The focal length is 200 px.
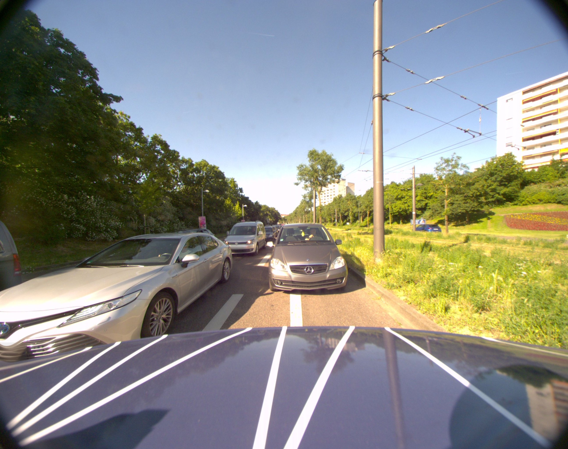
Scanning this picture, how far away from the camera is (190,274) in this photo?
3668 mm

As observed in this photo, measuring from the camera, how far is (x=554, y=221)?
27.3 metres

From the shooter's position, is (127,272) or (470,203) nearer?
(127,272)

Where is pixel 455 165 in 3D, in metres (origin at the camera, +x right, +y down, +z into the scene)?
(16.17, -5.82, 18.94)

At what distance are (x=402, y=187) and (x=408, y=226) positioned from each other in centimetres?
1012

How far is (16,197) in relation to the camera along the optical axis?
37.0 ft

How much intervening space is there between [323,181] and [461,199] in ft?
93.4

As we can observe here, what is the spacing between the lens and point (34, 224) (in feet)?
38.2

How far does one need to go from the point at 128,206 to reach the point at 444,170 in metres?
31.0

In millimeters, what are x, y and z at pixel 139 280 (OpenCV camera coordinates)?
(-2088, 765, 2853)

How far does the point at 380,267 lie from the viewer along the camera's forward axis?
5977mm

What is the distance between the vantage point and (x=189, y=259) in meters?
4.24

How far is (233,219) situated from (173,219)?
2276cm

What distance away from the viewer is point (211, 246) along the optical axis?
202 inches

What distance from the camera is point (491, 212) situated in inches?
1407

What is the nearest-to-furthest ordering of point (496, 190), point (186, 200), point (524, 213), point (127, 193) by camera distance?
point (127, 193)
point (186, 200)
point (524, 213)
point (496, 190)

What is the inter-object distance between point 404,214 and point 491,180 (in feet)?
55.0

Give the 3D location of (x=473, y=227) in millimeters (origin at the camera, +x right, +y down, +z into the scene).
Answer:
(30688, 168, 32555)

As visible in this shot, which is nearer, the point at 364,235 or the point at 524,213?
the point at 364,235

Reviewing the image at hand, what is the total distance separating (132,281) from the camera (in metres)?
2.79

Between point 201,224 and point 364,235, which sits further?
point 201,224

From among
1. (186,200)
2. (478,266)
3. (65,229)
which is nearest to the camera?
(478,266)

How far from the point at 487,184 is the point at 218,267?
42.2 m
